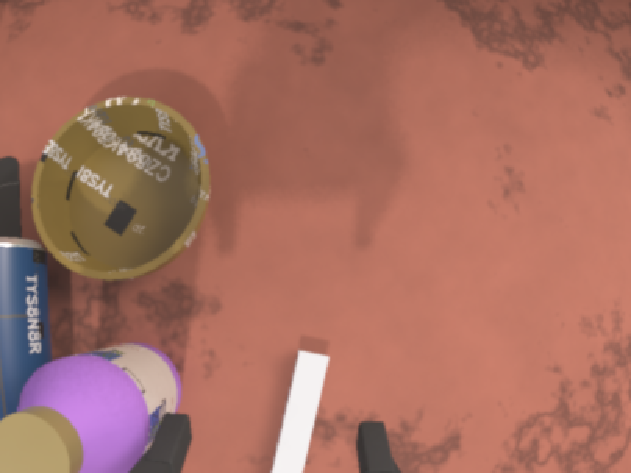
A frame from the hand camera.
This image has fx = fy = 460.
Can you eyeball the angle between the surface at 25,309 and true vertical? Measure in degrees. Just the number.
27
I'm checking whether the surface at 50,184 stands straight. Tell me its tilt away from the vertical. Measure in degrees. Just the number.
6
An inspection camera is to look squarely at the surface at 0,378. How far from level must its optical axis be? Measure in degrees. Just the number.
59
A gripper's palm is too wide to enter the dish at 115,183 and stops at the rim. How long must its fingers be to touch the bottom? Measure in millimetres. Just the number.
37
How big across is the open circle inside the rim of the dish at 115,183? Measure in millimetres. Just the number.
97
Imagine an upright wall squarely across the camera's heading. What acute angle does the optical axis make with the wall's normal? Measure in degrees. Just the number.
78
